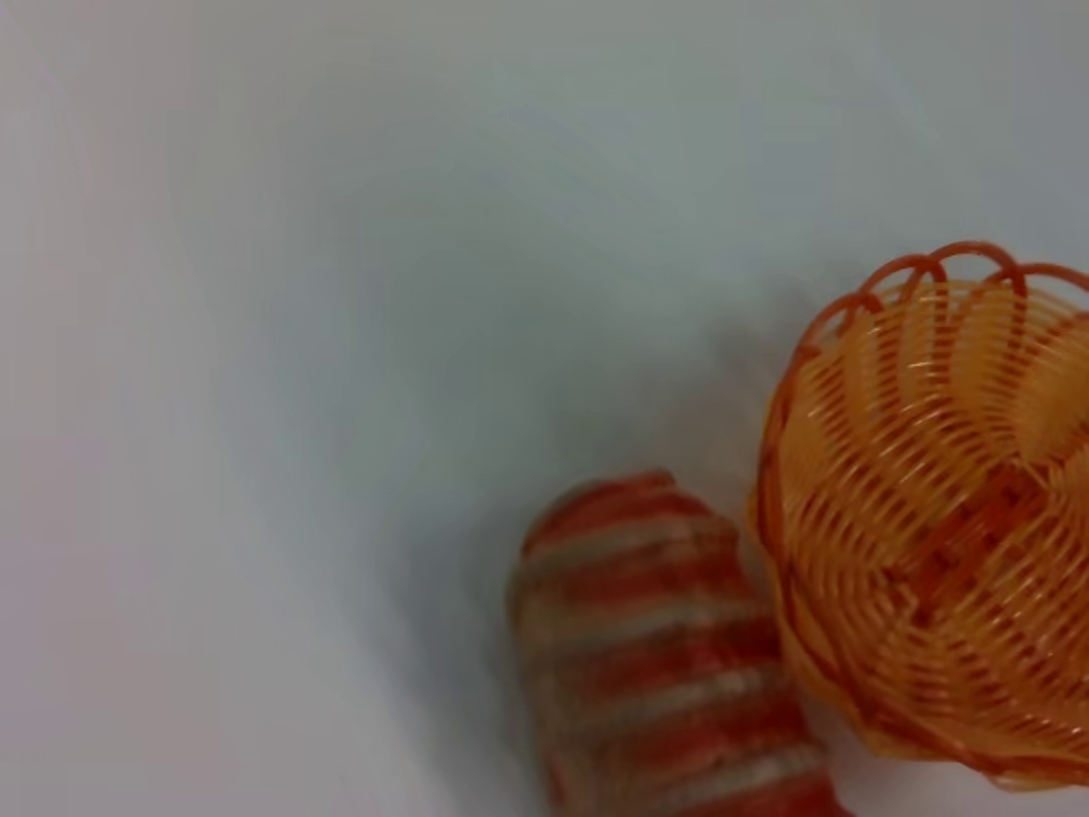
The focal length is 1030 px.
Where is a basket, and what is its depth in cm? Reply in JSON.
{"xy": [946, 511], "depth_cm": 27.4}
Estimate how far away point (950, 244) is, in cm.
35.6
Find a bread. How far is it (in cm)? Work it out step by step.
Pixel: (664, 654)
Opposite edges: (524, 695), (778, 636)
Size in the image = sqrt((778 - 524)**2 + (695 - 636)**2) = 261 px
Physical size ~ 5.8 cm
Distance = focal length * physical size / size in the image = 1030 * 5.8 / 261 = 22.9 cm
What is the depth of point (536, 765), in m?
0.23
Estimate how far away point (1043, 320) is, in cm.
29.2
